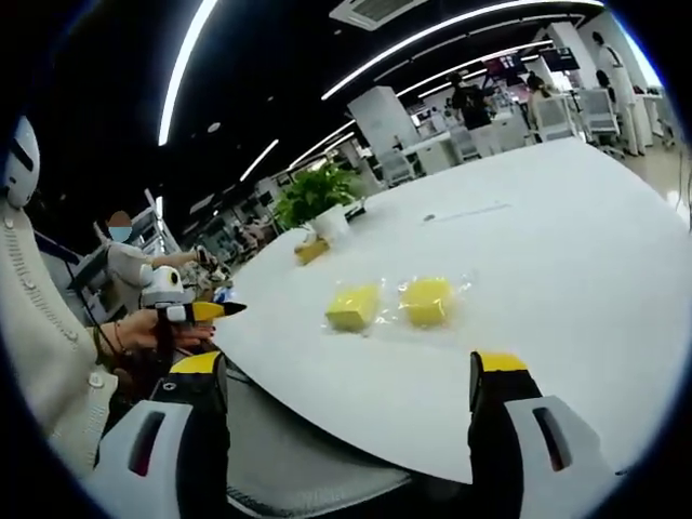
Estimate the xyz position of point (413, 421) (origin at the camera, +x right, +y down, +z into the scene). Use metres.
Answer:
(0.074, 0.184, 0.198)

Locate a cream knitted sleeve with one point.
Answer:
(43,346)

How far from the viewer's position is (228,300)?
111.2 centimetres

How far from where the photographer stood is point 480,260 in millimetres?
370

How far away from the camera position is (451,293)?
0.32 metres

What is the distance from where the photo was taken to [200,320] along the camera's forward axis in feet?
0.96

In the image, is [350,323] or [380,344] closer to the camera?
[380,344]

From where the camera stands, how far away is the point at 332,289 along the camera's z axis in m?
0.60

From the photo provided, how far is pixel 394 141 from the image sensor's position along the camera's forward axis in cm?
508.8

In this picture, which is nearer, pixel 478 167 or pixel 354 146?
pixel 478 167

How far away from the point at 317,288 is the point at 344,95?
18.386ft

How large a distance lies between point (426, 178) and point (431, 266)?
0.83 metres

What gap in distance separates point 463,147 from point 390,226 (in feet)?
8.89

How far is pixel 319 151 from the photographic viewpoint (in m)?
5.41

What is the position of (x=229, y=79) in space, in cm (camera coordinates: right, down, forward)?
(-160.7, -241.7, 210.9)

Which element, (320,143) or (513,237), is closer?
(513,237)

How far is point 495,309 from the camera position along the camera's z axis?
0.866ft

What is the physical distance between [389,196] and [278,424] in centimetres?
112.1
